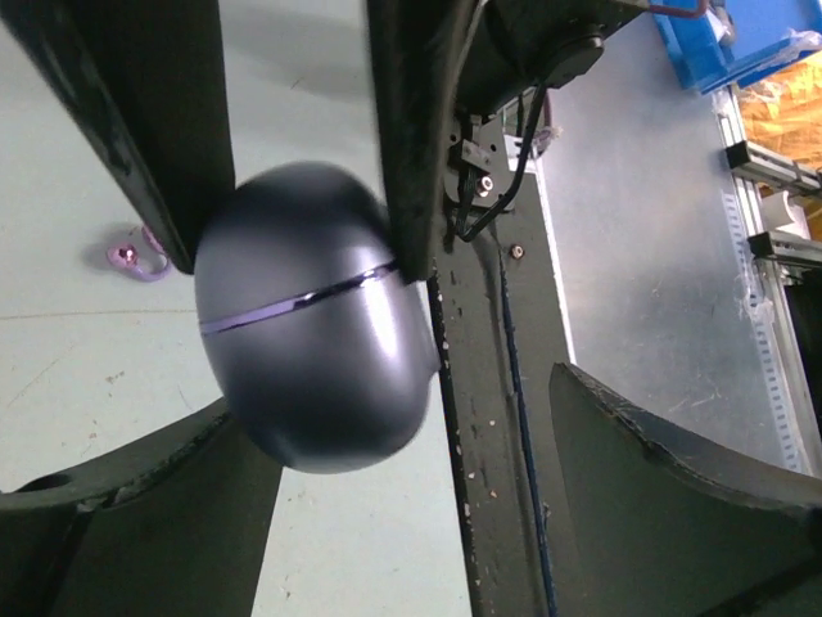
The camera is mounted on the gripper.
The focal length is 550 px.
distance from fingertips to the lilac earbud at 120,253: 7.1 inches
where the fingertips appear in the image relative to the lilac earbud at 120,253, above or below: below
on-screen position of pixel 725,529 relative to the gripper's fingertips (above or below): below
